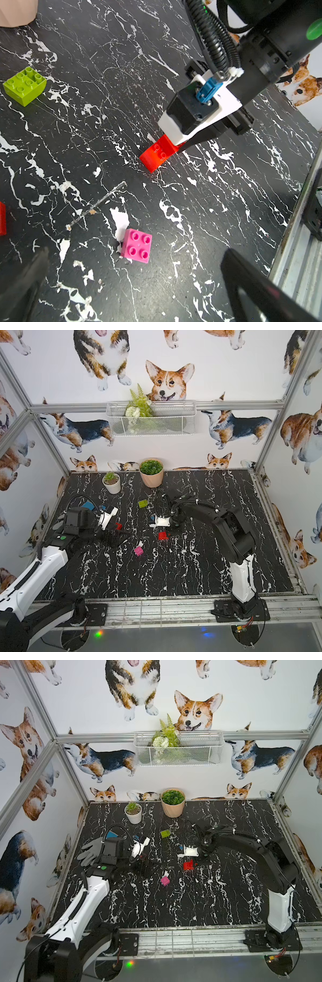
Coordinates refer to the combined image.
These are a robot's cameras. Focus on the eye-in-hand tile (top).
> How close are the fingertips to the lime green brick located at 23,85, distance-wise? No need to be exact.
27 centimetres, roughly.
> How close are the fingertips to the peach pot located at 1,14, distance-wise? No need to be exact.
38 centimetres, roughly.
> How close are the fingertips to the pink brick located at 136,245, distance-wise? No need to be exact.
14 centimetres, roughly.
